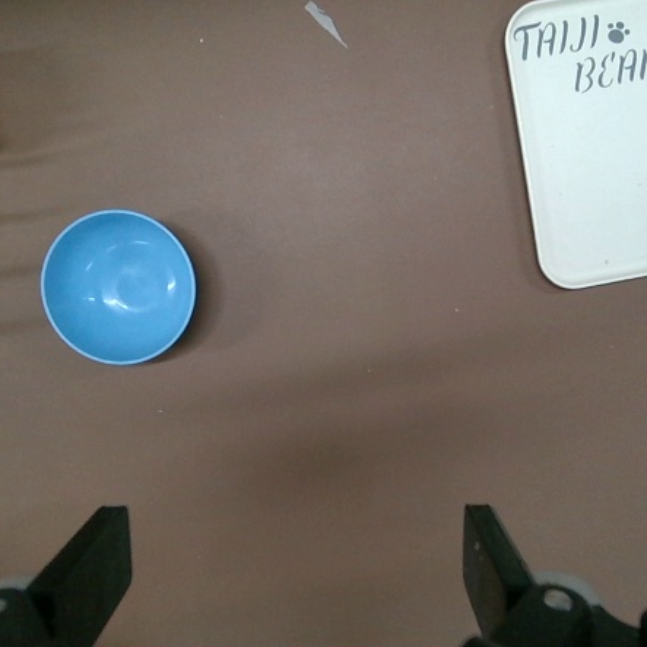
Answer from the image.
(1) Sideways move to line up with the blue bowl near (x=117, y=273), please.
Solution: Left 8 in.
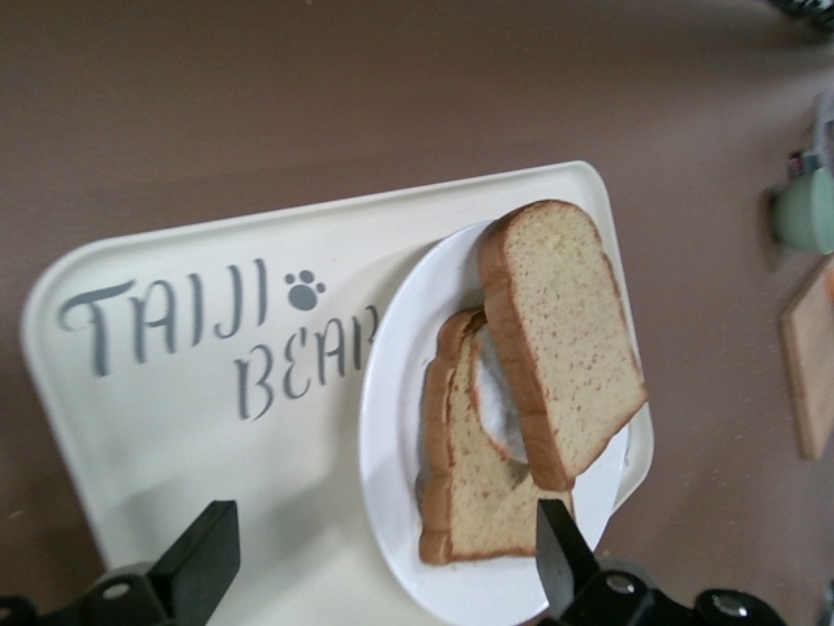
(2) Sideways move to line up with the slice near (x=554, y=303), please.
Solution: Right 3 in.
